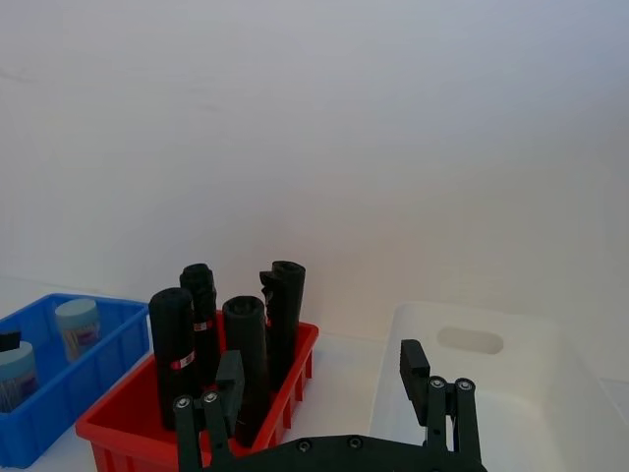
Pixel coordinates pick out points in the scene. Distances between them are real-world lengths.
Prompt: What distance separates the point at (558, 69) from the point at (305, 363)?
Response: Straight-line distance, the point at (558, 69) to the point at (305, 363): 455 mm.

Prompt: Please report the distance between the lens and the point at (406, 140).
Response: The point at (406, 140) lies at roughly 517 mm from the camera.

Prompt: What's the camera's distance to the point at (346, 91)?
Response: The camera depth at the point at (346, 91) is 520 mm.

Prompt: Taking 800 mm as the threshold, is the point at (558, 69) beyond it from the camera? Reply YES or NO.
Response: NO

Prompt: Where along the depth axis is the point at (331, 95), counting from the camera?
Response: Measured from the camera, the point at (331, 95) is 527 mm away.

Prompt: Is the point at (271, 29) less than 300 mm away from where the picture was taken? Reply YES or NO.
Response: NO

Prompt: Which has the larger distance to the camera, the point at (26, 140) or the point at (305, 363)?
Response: Out of the point at (26, 140) and the point at (305, 363), the one further from the camera is the point at (26, 140).

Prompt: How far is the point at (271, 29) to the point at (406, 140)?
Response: Between the point at (271, 29) and the point at (406, 140), the distance is 236 mm.

